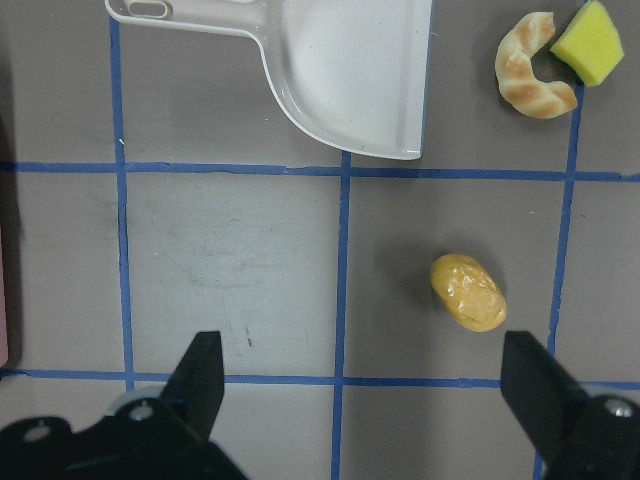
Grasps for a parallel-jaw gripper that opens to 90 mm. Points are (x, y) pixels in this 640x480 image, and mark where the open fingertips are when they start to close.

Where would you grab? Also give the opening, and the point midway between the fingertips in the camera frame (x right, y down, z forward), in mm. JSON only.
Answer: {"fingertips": [[436, 313], [492, 267]], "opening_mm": 75, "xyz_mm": [146, 54, 481]}

